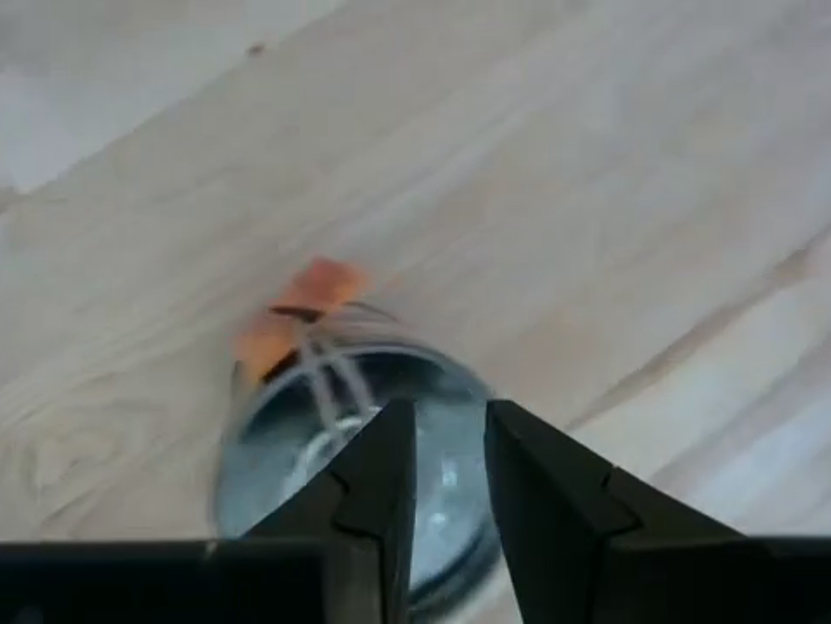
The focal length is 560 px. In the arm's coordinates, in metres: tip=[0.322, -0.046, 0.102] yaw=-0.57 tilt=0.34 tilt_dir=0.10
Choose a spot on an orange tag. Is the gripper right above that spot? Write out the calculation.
Orange tag: pixel (329, 285)
Spot straight below the gripper: (345, 330)
Offset right in the image ≈ -0.006 m
Offset up in the image ≈ 0.018 m
Image right, in the arm's axes = (cos(yaw), sin(yaw)) = (cos(-0.57), sin(-0.57)) = (0.842, -0.540)
Image up, in the arm's axes = (-sin(yaw), cos(yaw)) = (0.540, 0.842)
Move = offset right × image right + offset up × image up = -0.006 × (0.842, -0.540) + 0.018 × (0.540, 0.842) = (0.005, 0.018) m
Target = tip + move = (0.322, -0.046) + (0.005, 0.018) = (0.327, -0.028) m
Length of the move = √(0.005² + 0.018²) = 0.019 m
Lined up (within 0.02 m)? 0.019 < 0.02, so yes
